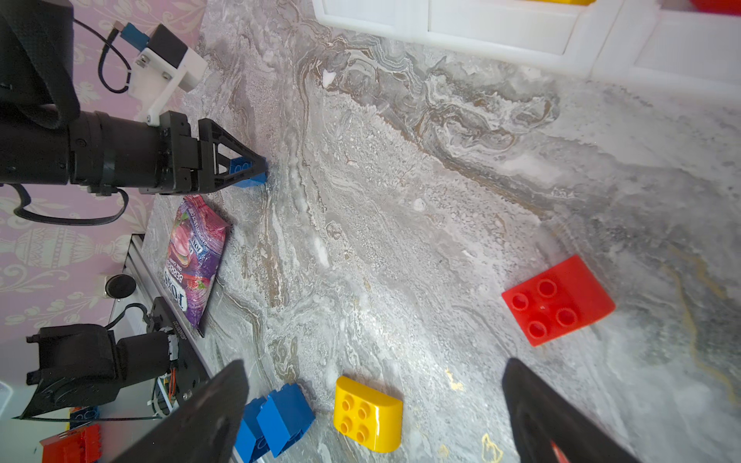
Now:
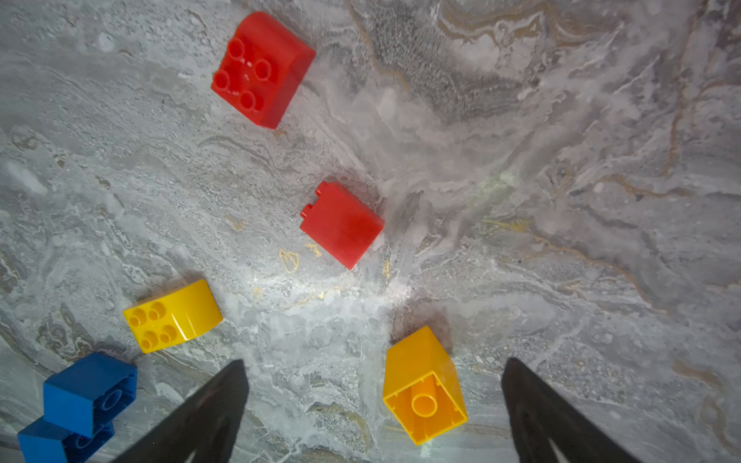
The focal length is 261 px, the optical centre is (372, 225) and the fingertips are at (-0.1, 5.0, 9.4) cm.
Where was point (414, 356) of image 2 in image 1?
out of view
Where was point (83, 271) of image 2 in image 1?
[320, 327]
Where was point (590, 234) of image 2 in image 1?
out of view
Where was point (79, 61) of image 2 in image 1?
[394, 206]
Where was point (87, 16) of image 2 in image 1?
[415, 184]
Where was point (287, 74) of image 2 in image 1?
[585, 324]
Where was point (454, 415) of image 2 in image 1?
out of view
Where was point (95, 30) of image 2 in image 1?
[416, 195]
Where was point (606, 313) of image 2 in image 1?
out of view
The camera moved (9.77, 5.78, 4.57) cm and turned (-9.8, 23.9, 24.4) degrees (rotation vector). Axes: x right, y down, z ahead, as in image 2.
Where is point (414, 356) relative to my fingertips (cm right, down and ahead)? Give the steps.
Match in image 1: out of view, so can't triangulate
Depth by eye ≈ 14.8 cm
Right of the camera ≈ 2.4 cm
Down from the camera ≈ 6.9 cm
From the fingertips = (right, down, depth) − fingertips = (2.4, 6.9, 14.8) − (-0.1, 5.0, 9.4) = (2.5, 1.9, 5.4) cm
Between the fingers? no
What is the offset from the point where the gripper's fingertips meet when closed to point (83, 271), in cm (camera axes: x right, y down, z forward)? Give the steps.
Match in image 1: (320, 327)
Lens distortion: small
With the camera's turn undone = (320, 327) rotated by (9.8, -23.9, -24.4) degrees = (246, 327)
Disparity in x = 246 − 83 = 163 px
Pixels from centre = 246 − 372 = -126 px
Depth = (focal length × move right − pixels from centre × move ahead) / disparity = (261 × 9.77 − (-126) × 4.57) / 163 = (2549.97 − (-575.82)) / 163 = 3125.79 / 163 = 19.2 cm
Right of the camera ≈ -21.4 cm
Down from the camera ≈ 3.1 cm
From the fingertips = (right, down, depth) − fingertips = (-21.4, 3.1, 19.2) − (-0.1, 5.0, 9.4) = (-21.3, -1.9, 9.8) cm
Between the fingers? no
